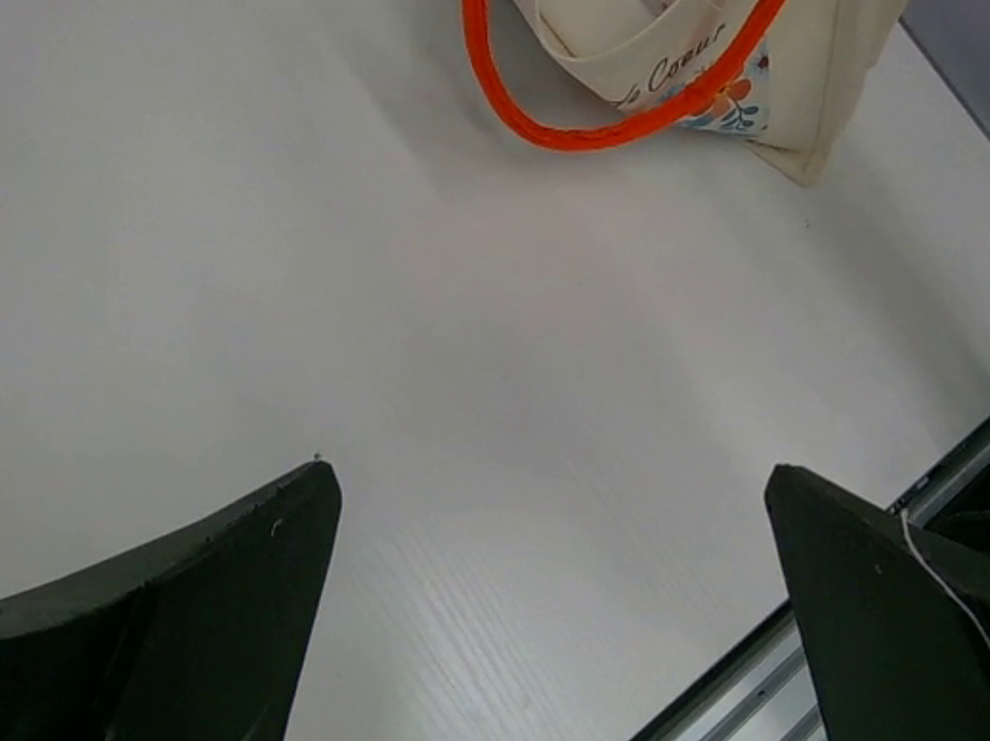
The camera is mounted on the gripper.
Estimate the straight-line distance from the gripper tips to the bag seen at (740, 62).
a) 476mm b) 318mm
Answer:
b
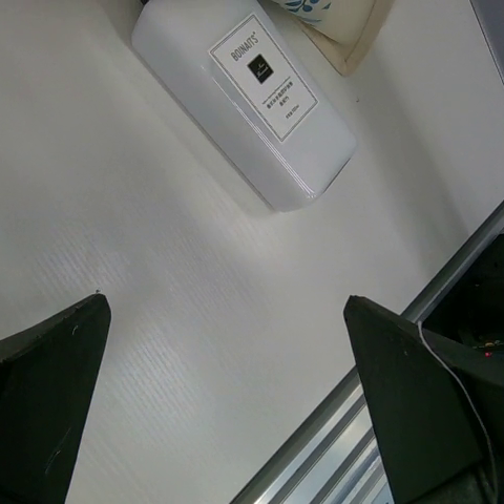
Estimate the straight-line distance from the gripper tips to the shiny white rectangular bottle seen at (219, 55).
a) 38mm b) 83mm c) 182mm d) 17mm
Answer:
c
